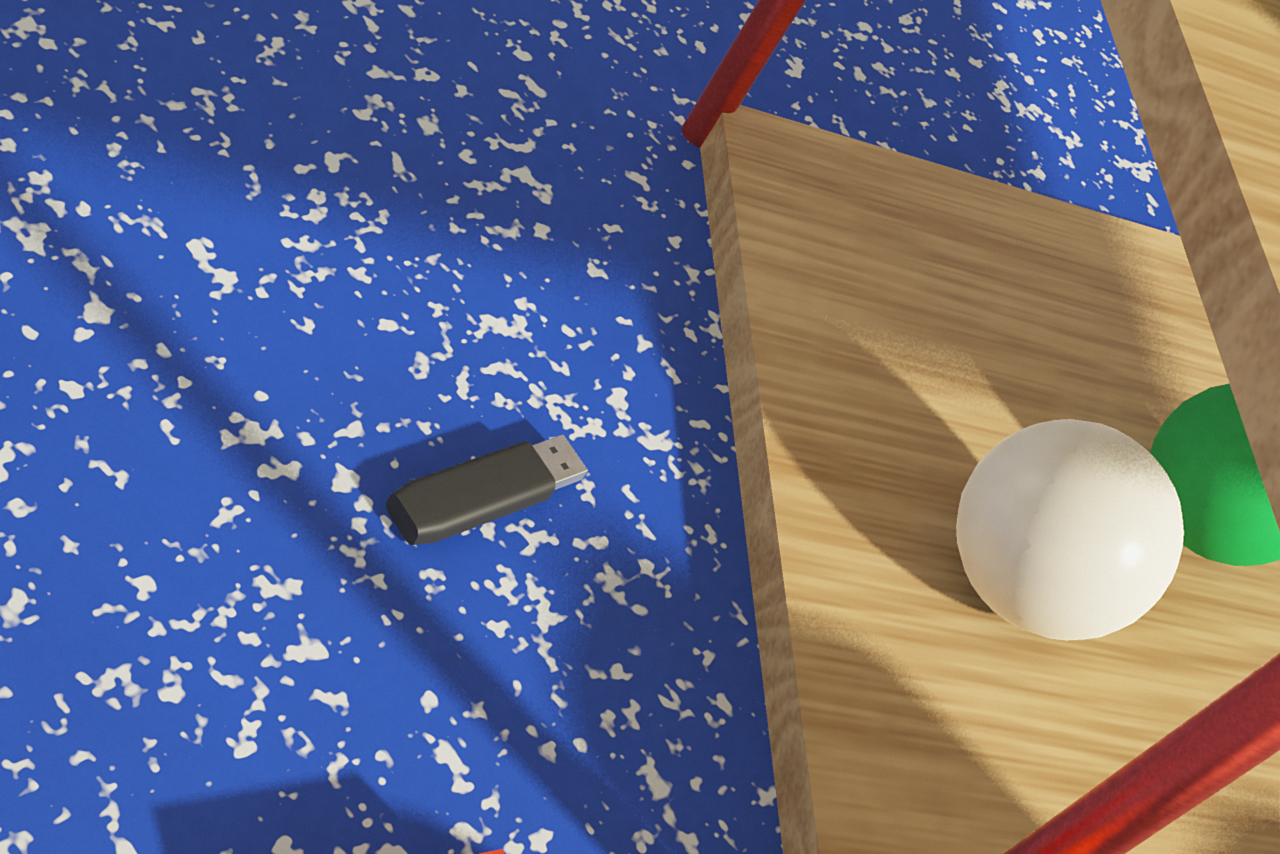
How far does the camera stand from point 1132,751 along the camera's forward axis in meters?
0.46

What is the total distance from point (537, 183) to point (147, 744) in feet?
0.71

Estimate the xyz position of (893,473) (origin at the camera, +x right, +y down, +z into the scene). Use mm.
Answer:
(69, 13, 485)

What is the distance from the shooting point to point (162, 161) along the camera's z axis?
0.46 meters

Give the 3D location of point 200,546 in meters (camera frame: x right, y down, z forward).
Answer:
(-0.099, 0.027, 0.400)

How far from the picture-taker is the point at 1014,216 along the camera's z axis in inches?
22.86

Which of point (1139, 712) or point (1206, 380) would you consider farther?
point (1206, 380)

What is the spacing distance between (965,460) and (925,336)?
45mm

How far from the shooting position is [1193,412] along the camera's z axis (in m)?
0.50

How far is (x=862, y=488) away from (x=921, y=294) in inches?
3.40

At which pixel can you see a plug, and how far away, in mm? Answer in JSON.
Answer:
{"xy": [483, 489], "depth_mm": 431}

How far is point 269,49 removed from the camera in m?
0.50

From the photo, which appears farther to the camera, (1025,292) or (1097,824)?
(1025,292)

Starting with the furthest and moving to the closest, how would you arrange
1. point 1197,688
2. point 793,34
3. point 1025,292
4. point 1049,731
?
1. point 793,34
2. point 1025,292
3. point 1197,688
4. point 1049,731

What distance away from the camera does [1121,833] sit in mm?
302

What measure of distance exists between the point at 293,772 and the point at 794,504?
152 millimetres

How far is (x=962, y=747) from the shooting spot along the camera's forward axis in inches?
17.20

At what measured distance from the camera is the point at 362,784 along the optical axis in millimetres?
382
